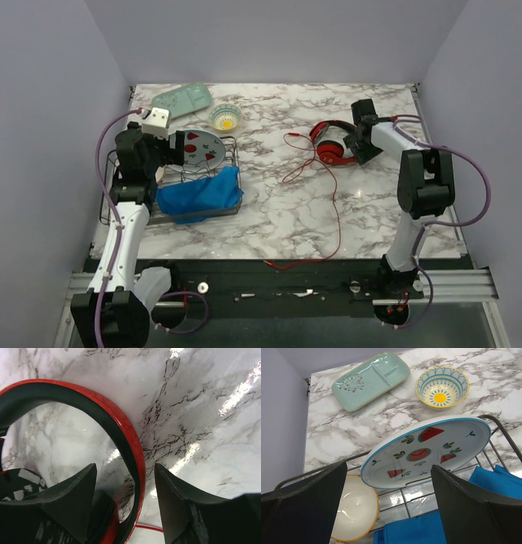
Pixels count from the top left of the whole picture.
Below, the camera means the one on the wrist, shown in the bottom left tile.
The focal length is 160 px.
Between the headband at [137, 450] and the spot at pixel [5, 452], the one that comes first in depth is the headband at [137, 450].
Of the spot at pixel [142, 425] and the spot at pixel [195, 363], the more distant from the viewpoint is the spot at pixel [142, 425].
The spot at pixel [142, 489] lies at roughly 138 millimeters from the camera.
